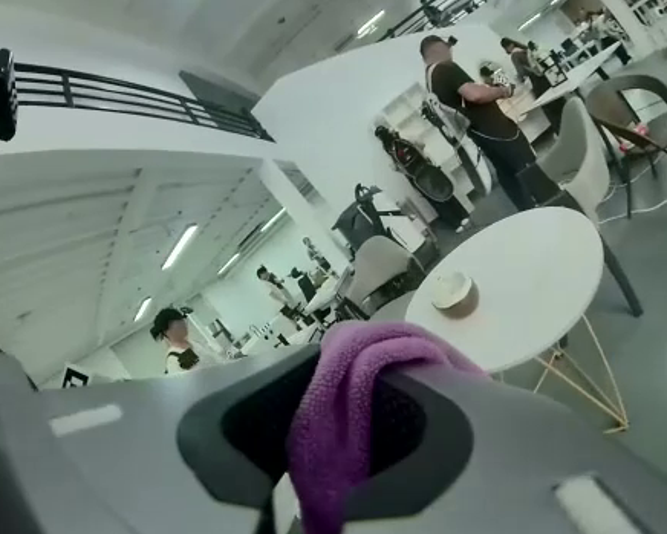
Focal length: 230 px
Where along the depth axis is point (493, 225), counting from the camera?
=> 66cm
Identify the one closer to the camera: point (164, 196) or point (312, 150).
=> point (164, 196)
Depth reading at point (393, 143)?
=> 252cm
Taking depth into account, what's the distance between point (236, 173) and point (312, 150)?
=> 132cm
Depth of point (413, 71) from the viewer?
=> 270cm
What depth does the camera see point (159, 153) at?
=> 157cm
